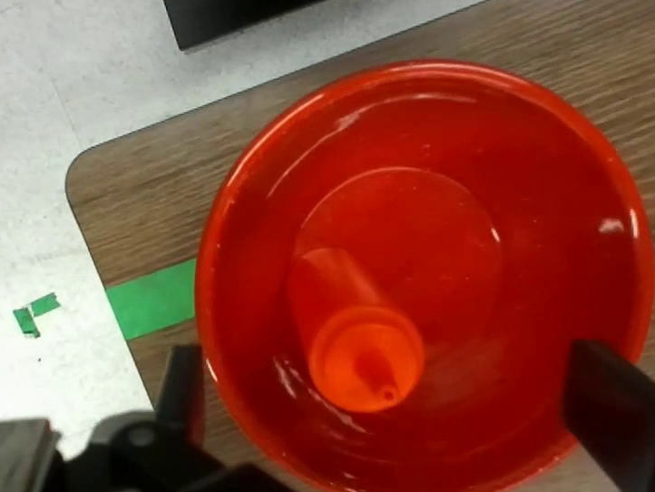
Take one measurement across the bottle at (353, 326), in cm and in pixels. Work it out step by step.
True size ≈ 3.2 cm
Edge pixels: (308, 368), (386, 297)
Size in the image = sqrt((386 - 308)^2 + (368 - 297)^2) = 105 px
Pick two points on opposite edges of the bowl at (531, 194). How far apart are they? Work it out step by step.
True size ≈ 14.9 cm
Edge pixels: (287, 469), (555, 95)
Size in the image = sqrt((555 - 287)^2 + (469 - 95)^2) = 460 px
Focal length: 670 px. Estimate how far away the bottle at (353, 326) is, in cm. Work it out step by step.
Distance = focal length * true size / size in the image = 670 * 3.2 / 105 = 20.4 cm
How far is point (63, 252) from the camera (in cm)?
97.3
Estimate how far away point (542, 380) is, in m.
0.247
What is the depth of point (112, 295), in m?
0.287
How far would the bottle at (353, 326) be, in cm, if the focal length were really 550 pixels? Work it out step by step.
Distance = focal length * true size / size in the image = 550 * 3.2 / 105 = 16.8 cm
